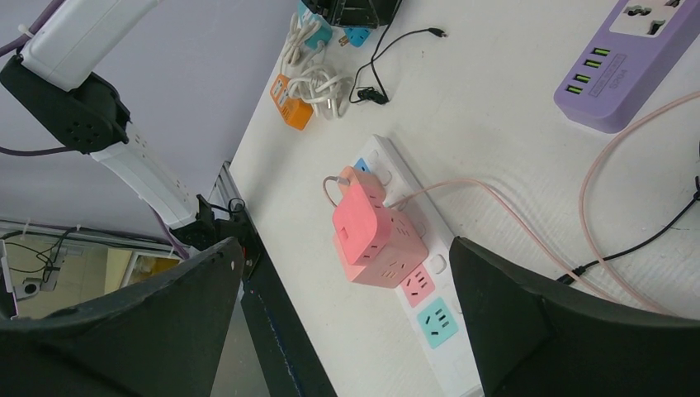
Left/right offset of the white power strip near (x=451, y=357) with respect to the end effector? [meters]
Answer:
right by 0.085
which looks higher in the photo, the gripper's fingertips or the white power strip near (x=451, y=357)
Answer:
the gripper's fingertips
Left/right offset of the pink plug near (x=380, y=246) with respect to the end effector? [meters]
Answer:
right by 0.026
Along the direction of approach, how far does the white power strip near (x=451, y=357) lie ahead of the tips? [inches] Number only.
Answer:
0.3
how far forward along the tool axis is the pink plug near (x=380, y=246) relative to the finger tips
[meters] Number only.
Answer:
0.079
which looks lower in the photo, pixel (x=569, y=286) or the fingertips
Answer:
pixel (x=569, y=286)
